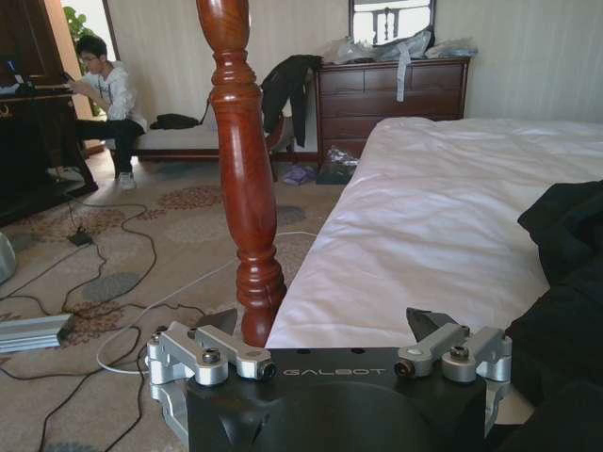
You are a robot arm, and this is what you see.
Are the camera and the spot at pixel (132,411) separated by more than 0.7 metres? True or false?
True.
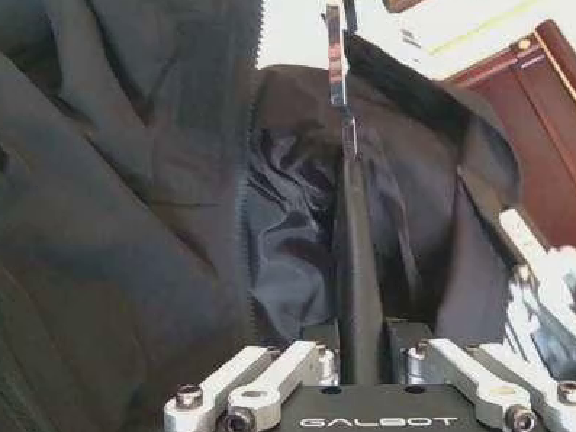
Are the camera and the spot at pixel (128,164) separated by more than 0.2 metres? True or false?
True.
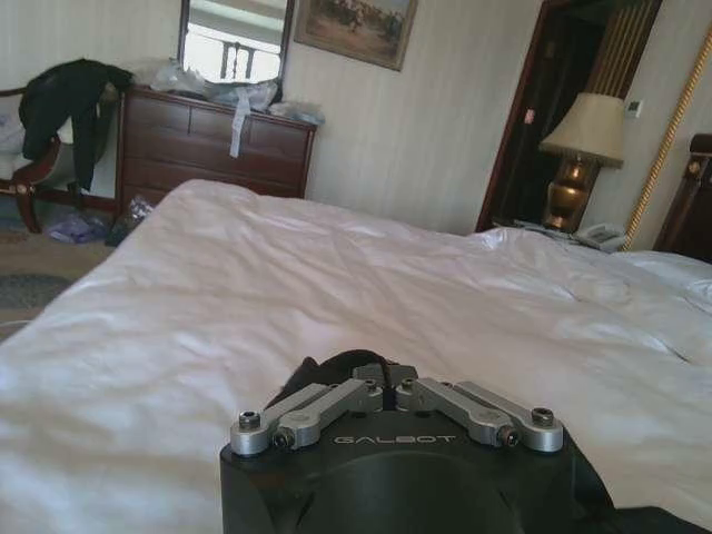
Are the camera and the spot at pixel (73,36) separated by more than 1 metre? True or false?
True.
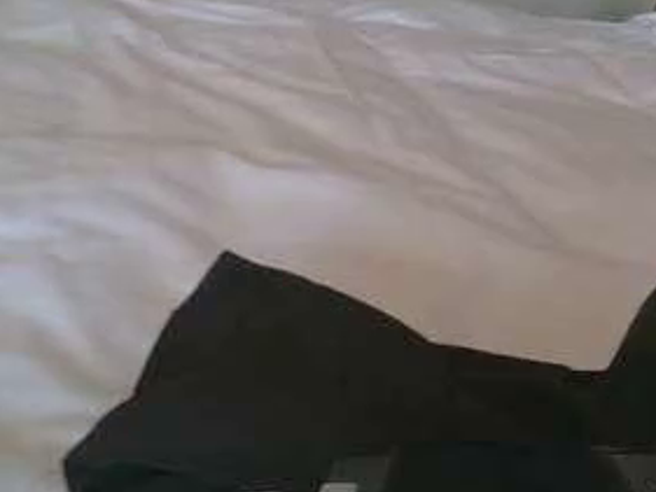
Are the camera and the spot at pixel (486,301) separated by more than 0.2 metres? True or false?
True.
